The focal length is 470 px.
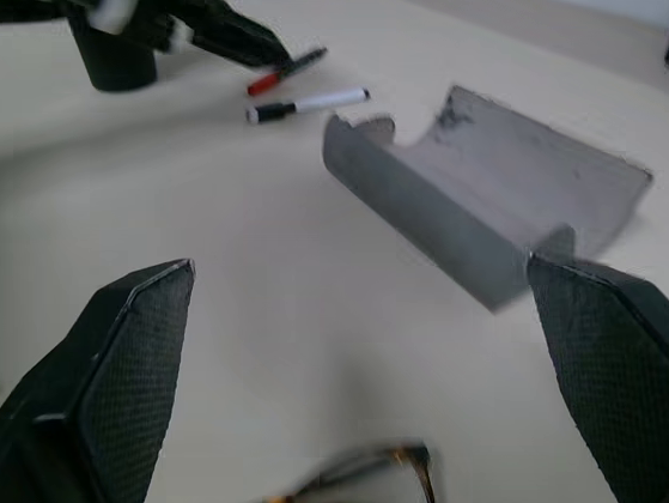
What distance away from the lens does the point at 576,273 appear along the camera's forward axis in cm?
8.4

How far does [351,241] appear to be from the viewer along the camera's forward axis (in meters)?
0.253

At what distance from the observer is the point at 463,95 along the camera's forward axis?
1.060 feet

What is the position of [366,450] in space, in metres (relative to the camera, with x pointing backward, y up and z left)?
(-0.161, -0.068, -0.011)

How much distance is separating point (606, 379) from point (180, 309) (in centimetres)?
7.5

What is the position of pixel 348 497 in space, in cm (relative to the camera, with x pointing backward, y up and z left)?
(-14.9, -7.8, -0.4)

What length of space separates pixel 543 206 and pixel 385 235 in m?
0.092

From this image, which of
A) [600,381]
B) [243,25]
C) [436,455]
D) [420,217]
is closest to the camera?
[600,381]

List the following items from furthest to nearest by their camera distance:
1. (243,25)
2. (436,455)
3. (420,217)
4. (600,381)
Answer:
(243,25) > (420,217) > (436,455) > (600,381)

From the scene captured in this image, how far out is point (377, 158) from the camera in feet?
0.852

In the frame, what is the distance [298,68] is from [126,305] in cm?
40.9

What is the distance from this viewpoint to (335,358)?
191 millimetres

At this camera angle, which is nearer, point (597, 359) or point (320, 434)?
point (597, 359)

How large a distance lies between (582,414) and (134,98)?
40.7 centimetres

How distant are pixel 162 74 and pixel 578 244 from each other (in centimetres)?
37.6

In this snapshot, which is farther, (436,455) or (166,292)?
(436,455)

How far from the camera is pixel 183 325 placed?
93 millimetres

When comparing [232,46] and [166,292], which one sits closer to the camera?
[166,292]

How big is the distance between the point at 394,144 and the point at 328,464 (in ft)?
0.745

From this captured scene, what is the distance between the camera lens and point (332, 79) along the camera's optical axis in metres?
0.418

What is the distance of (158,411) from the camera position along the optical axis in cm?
7.7

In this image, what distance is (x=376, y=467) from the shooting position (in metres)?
0.156

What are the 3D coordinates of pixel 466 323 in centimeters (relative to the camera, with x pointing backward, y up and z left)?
(-20.8, -3.1, -5.7)
